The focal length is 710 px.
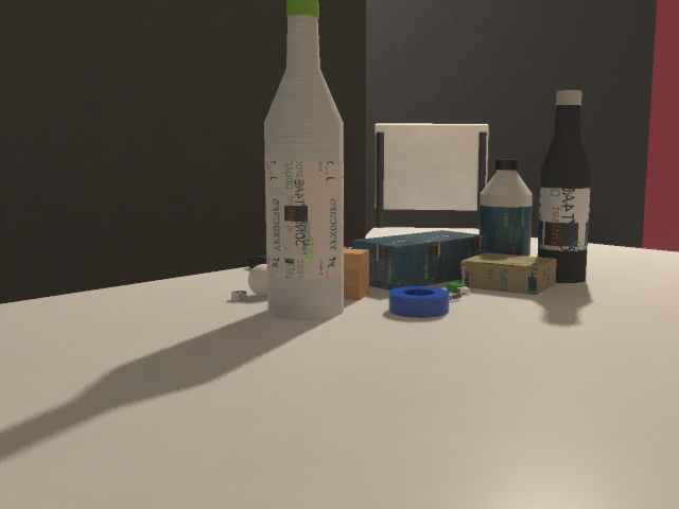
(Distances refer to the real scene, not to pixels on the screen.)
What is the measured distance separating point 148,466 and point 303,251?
324 millimetres

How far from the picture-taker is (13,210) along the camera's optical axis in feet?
3.489

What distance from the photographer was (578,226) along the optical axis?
33.25 inches

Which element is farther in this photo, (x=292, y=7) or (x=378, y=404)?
(x=292, y=7)

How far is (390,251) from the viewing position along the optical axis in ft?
2.656

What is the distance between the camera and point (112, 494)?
1.133 ft

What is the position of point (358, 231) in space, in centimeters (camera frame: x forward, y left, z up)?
(158.1, -4.2, 5.1)

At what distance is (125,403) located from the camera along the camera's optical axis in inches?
18.38

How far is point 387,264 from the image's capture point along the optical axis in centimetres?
81.6

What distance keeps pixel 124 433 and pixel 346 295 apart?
381mm

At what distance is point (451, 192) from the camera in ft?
8.698

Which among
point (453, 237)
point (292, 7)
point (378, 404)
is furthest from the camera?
point (453, 237)

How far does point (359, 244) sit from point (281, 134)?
0.228 m

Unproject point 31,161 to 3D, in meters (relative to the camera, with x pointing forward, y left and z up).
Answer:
(1.074, 0.451, 0.136)

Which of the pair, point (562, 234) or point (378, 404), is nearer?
point (378, 404)

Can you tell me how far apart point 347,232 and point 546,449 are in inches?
46.68

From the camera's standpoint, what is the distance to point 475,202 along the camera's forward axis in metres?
2.642
